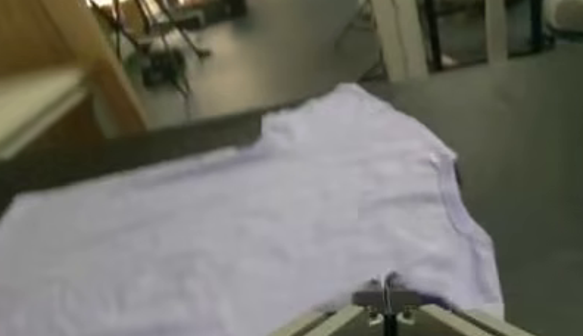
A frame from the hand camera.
Depth reading at the spot at pixel x=251, y=198? Reply in plain English.
=> From the lens, the spot at pixel x=251, y=198 is about 543 millimeters away.
Give me the range from the camera to the spot at pixel x=103, y=214. Reply in plain English.
=> The depth at the spot at pixel x=103, y=214 is 612 millimeters.
Say the depth of the shirt @ x=225, y=242. Reply in plain English. If something is missing from the image, reply "N/A".
=> From where the picture was taken, the shirt @ x=225, y=242 is about 489 millimeters away.
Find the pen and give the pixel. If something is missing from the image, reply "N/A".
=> N/A
